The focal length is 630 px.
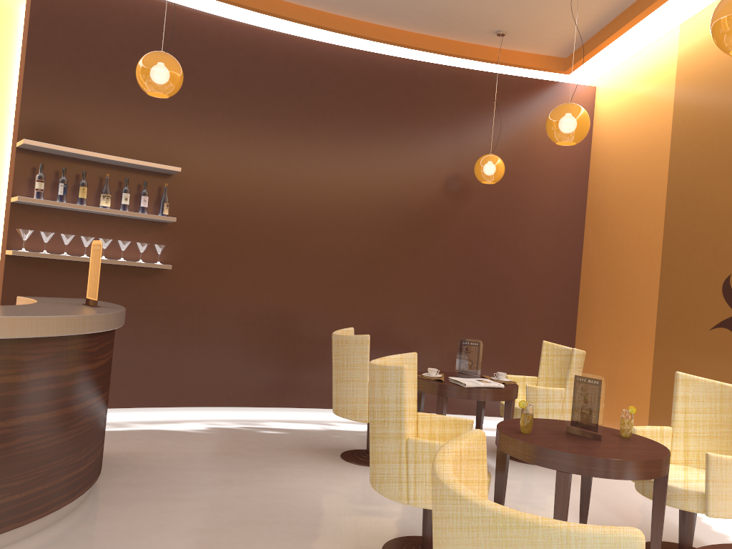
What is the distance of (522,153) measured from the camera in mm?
6886

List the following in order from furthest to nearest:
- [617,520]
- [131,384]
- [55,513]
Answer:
[131,384] → [617,520] → [55,513]

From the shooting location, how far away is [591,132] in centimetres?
698

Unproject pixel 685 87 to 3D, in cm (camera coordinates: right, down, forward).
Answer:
(268, -157, 533)

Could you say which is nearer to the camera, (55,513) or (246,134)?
(55,513)

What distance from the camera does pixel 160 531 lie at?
3.32 m

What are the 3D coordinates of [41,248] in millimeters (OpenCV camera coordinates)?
(-2683, -215, 5236)

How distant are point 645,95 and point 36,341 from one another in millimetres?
5495

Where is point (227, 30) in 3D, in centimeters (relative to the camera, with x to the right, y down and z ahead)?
(-132, -232, 603)

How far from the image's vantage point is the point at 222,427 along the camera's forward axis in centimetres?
568

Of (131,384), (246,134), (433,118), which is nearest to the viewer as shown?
(131,384)

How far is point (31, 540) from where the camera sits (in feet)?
10.1

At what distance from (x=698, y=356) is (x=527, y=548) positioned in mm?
4377

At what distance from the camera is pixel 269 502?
3.89 meters

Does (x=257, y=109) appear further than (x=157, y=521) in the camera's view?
Yes

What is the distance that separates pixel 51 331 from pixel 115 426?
8.68 feet

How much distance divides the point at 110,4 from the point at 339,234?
291 cm

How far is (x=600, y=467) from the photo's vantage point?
294 cm

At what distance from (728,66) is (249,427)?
493 centimetres

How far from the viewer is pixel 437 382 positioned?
4.96 metres

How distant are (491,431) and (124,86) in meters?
4.83

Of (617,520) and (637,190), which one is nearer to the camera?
(617,520)

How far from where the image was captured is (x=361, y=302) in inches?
257
